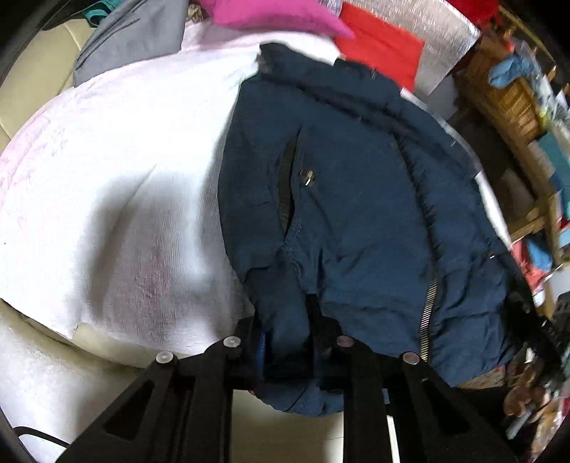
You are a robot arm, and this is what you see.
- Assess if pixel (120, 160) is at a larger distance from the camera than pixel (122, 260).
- yes
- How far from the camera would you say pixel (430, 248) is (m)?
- 0.19 metres
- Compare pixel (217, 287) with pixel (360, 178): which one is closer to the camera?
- pixel (217, 287)
